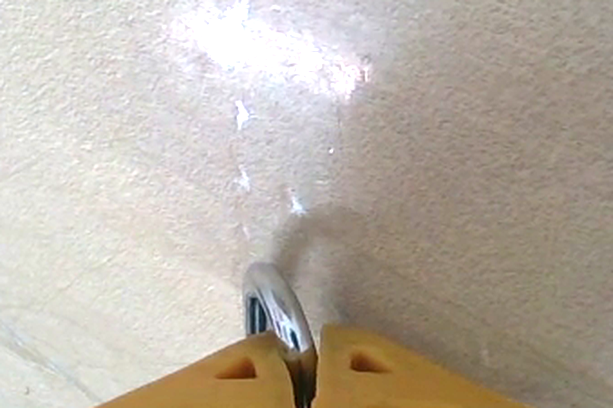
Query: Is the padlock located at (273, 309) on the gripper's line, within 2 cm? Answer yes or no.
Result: yes
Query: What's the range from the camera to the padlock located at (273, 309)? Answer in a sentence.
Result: The padlock located at (273, 309) appears at a camera distance of 9.3 cm.
